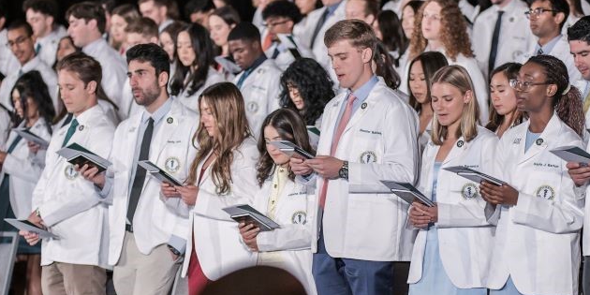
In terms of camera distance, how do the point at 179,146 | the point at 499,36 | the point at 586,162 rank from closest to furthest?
the point at 586,162 < the point at 179,146 < the point at 499,36

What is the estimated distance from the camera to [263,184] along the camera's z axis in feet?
40.0

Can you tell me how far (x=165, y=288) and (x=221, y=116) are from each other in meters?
0.93

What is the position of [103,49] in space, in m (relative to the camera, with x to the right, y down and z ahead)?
(-1.38, -0.71, 17.57)

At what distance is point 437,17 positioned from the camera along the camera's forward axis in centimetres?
1451

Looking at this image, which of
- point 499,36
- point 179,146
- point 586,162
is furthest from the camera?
point 499,36

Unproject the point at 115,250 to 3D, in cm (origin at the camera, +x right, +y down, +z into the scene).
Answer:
(-92, 53, 1240)

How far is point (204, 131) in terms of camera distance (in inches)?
488

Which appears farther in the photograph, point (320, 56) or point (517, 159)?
point (320, 56)

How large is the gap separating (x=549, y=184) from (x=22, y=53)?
8375 mm

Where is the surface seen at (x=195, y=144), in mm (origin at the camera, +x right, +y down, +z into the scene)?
(-517, -15, 12588)

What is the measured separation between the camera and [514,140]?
10846 mm

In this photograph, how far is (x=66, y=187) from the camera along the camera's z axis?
42.0ft

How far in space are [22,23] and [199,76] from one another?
3.24 meters

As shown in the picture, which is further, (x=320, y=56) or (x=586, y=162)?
(x=320, y=56)

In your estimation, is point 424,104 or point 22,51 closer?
point 424,104

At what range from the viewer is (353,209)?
1113 centimetres

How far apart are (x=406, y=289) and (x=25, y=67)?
5.40 metres

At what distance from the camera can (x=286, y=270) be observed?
16.3ft

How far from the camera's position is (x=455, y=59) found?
14.3 meters

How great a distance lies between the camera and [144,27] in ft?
57.4

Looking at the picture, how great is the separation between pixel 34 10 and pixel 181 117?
719cm

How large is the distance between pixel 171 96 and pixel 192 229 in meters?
1.17
